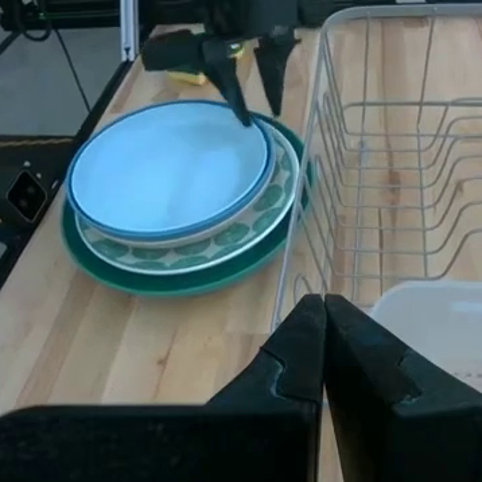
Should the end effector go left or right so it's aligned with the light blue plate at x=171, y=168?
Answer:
Left.
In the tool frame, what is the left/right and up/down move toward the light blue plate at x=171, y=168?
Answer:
Left: 13.6 centimeters, down: 3.1 centimeters.
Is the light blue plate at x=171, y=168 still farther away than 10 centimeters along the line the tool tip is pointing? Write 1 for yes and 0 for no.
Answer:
1
